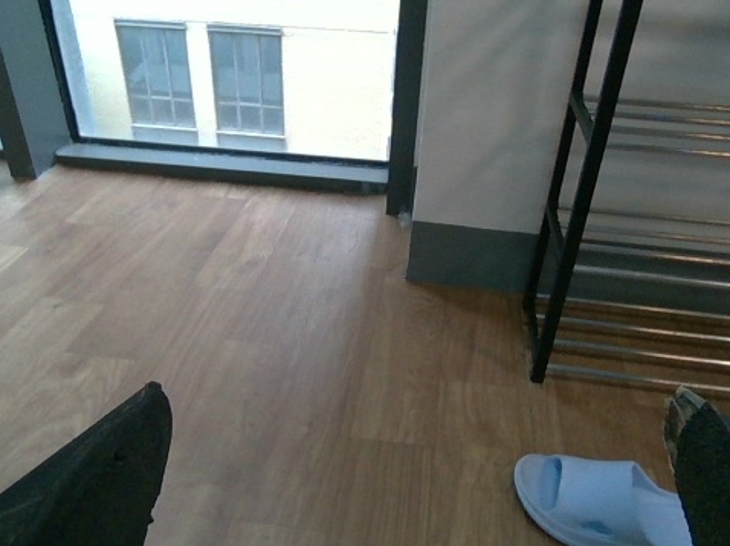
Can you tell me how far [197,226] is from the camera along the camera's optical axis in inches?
47.28

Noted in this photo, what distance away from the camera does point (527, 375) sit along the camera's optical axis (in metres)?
0.833

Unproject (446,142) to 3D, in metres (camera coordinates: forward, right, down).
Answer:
(0.889, 0.118, -0.190)

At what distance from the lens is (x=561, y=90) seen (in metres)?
0.801

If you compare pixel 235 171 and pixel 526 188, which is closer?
pixel 526 188

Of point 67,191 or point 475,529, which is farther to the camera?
point 67,191

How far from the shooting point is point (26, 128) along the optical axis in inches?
54.84

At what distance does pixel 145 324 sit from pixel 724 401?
0.827 meters

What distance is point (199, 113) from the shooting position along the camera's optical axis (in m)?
1.521

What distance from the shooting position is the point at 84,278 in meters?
1.046

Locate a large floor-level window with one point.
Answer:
[174, 26]

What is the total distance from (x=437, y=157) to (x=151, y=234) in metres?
0.594

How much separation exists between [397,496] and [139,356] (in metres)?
0.430

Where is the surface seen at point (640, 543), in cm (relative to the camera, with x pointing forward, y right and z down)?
(58.7, 26.7, 26.3)

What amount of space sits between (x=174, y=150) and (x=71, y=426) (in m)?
0.898

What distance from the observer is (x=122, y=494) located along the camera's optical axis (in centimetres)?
8.2

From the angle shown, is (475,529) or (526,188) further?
(526,188)

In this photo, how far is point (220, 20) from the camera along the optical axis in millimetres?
1397
